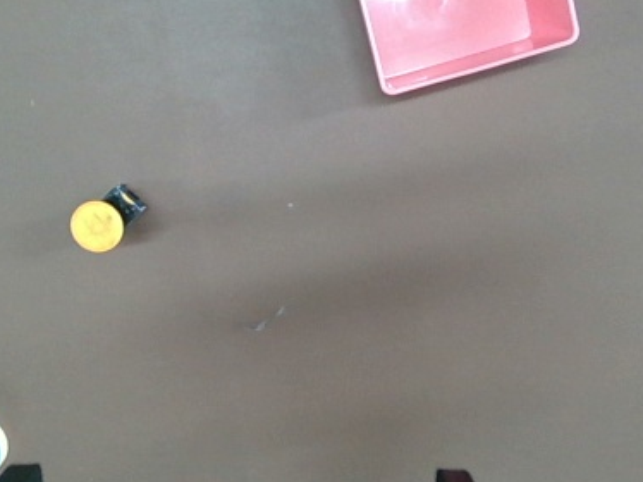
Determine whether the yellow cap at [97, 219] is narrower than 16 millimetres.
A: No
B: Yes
A
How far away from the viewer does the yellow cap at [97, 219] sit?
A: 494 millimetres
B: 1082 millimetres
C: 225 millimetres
A
